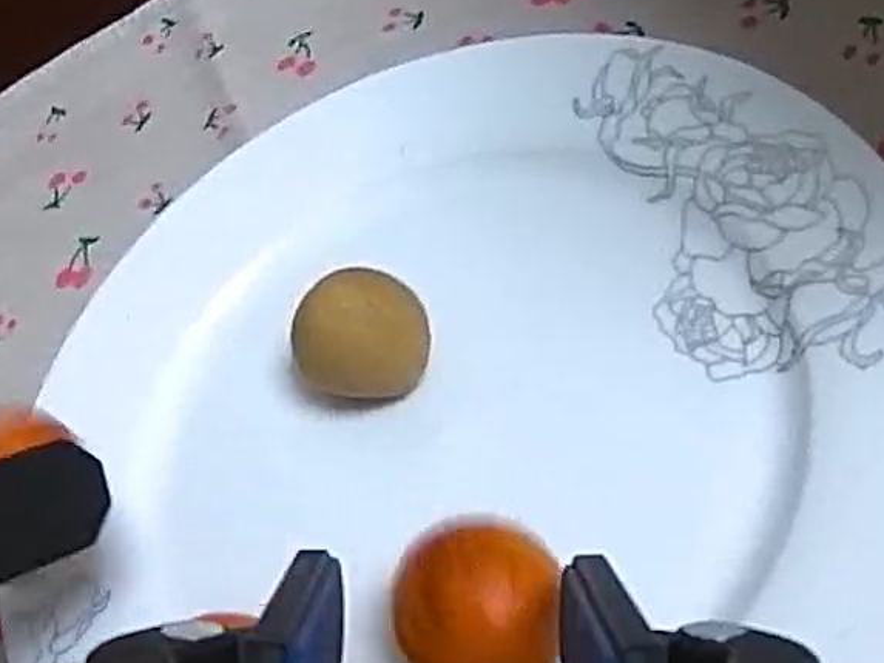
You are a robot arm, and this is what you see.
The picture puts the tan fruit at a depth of 22.9 cm.
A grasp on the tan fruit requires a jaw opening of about 2.9 cm.
